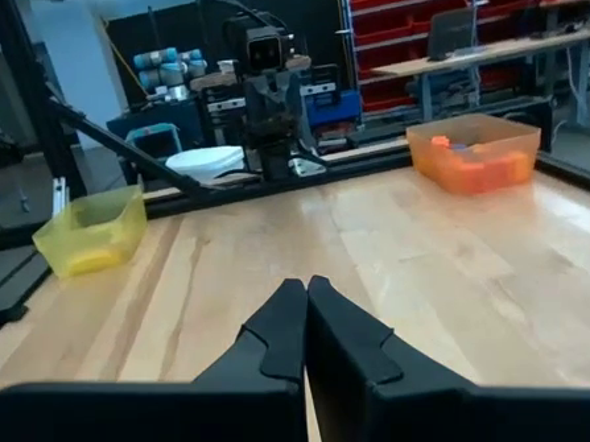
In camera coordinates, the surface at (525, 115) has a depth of 2.359 metres.
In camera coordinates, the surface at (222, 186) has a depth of 0.783 metres.
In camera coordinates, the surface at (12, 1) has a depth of 0.613 metres.
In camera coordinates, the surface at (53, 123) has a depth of 0.671 metres.
